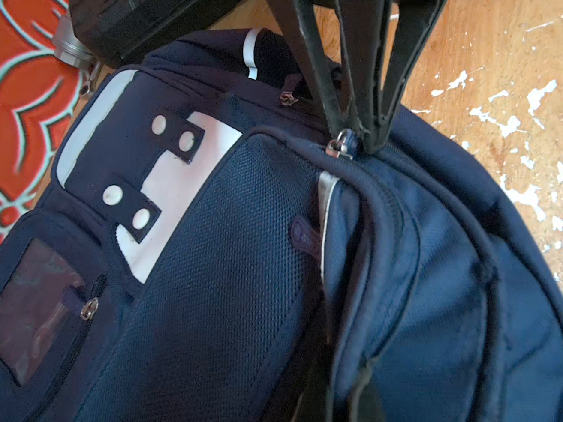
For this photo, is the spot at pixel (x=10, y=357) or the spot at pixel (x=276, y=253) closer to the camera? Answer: the spot at pixel (x=276, y=253)
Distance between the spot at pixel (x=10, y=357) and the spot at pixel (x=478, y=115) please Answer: 39.9 cm
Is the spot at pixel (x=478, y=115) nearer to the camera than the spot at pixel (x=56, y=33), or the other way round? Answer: the spot at pixel (x=478, y=115)
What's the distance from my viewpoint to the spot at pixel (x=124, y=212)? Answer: 23.9 cm
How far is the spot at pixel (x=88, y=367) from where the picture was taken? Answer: 22.3 cm
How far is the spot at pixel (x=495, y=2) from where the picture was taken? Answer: 21.6 cm
